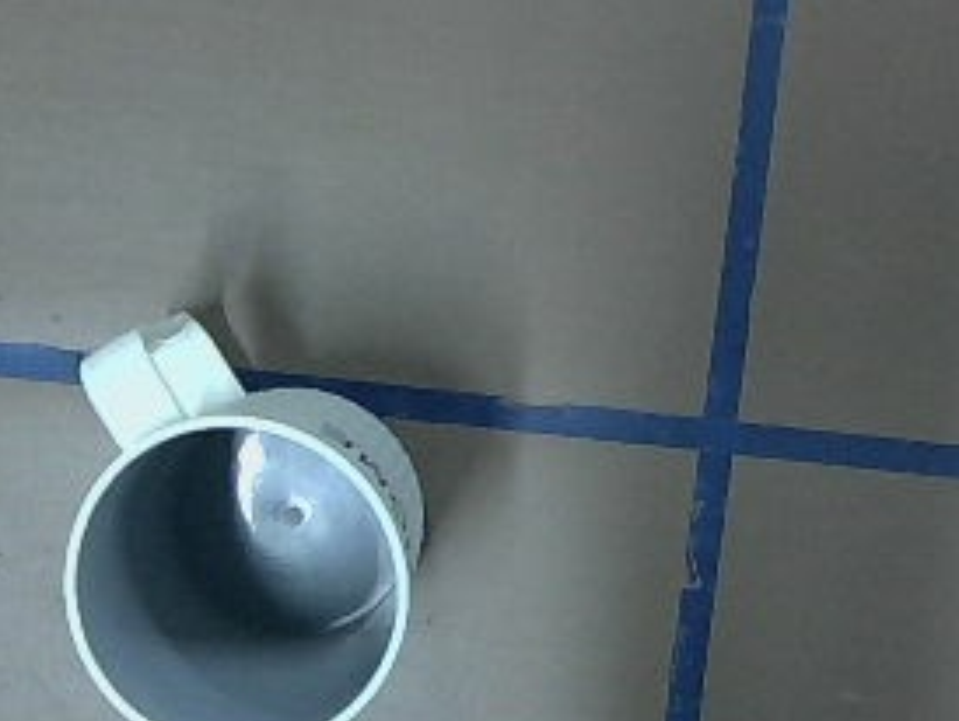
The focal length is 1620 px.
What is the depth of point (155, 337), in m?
0.439
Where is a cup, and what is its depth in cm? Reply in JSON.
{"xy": [250, 533], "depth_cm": 47.9}
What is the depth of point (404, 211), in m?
0.472
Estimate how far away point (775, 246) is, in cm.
47.1
